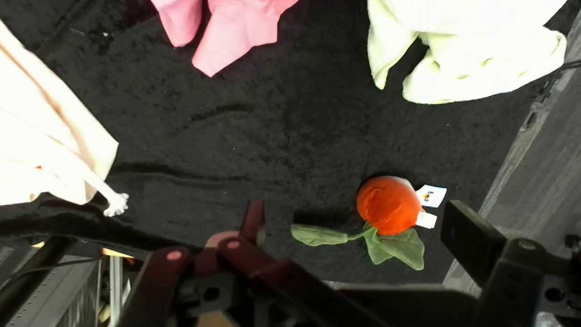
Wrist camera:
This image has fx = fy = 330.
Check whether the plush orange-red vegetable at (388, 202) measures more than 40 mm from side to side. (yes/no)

Yes

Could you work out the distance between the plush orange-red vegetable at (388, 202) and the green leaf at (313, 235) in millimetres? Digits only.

117

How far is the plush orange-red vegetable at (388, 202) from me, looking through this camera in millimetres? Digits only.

450

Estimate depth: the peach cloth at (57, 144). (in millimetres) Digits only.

376

